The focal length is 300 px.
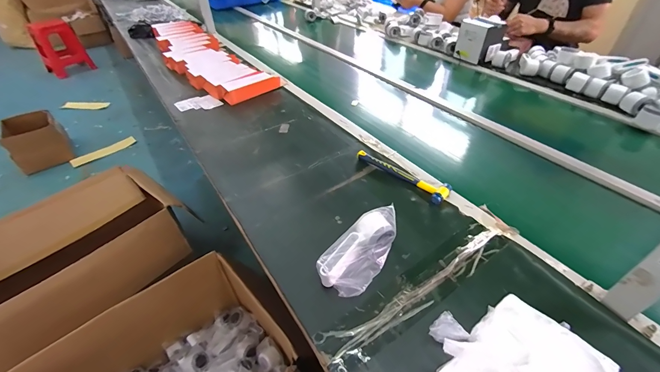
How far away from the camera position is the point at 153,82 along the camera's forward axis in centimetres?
120.6

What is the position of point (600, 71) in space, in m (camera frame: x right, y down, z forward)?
(0.900, -0.379, 1.012)

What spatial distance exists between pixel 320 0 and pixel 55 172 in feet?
6.854

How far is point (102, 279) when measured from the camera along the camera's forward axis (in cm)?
100.7

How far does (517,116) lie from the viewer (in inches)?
67.89

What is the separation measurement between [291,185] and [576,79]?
1.018 m

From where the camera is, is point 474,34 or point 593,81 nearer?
point 593,81

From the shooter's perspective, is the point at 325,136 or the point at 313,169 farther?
the point at 325,136

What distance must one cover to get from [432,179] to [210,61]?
100.8 centimetres

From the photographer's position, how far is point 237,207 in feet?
2.294

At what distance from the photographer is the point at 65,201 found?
3.932ft

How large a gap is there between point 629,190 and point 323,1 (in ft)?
6.280

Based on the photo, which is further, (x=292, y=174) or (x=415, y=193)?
(x=292, y=174)

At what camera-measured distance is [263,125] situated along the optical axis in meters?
0.950

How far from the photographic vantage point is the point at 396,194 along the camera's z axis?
685 millimetres

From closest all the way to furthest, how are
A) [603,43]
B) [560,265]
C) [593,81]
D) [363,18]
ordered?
[560,265] < [593,81] < [363,18] < [603,43]

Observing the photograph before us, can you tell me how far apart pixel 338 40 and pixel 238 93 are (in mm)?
1864

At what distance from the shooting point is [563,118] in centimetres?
156.3

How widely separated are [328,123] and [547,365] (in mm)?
767

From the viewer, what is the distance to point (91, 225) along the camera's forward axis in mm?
1205

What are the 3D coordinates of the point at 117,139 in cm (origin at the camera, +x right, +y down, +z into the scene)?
(-164.7, -36.3, 235.9)

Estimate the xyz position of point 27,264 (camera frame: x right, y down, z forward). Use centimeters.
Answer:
(-108.3, 28.1, 109.0)

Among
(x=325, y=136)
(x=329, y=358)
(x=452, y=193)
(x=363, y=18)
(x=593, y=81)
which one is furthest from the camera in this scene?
(x=363, y=18)
